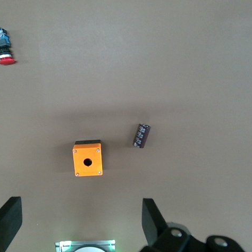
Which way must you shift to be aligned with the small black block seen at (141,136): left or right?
Right for the small black block seen at (141,136).
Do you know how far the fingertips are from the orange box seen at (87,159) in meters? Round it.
Around 0.38 metres, I'd say.
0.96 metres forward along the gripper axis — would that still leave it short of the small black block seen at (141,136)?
no
